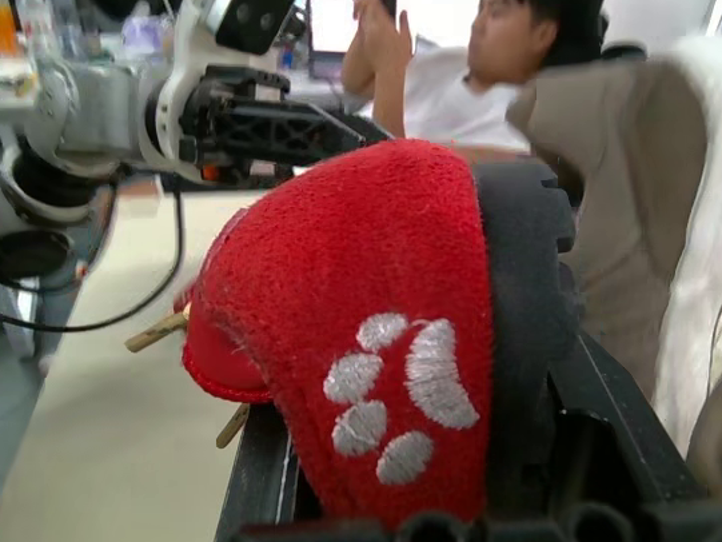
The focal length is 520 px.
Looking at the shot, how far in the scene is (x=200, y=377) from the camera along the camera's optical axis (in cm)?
7.1

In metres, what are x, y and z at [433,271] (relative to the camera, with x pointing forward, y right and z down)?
(0.057, 0.008, 0.000)

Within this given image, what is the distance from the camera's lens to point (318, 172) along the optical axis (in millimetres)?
67

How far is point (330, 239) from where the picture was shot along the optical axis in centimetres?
6.1

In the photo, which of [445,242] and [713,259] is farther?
[713,259]

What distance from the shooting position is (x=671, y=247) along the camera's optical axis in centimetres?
21.4

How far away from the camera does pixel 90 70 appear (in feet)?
0.96

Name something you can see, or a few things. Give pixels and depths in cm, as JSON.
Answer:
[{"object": "person", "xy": [495, 44], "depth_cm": 90.6}, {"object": "red shoe", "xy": [361, 310], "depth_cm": 5.8}]

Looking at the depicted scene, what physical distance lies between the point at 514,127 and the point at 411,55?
0.78 meters

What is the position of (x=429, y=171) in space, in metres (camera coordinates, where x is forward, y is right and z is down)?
(0.063, 0.008, -0.012)

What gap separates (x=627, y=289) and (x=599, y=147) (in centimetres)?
6.3

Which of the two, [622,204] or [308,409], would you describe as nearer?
[308,409]

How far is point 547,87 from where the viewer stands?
8.91 inches

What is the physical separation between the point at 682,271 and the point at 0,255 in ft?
1.43

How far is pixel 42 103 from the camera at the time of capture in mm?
314

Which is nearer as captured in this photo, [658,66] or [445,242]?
[445,242]

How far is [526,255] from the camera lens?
0.202ft

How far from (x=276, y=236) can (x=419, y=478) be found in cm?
3.2
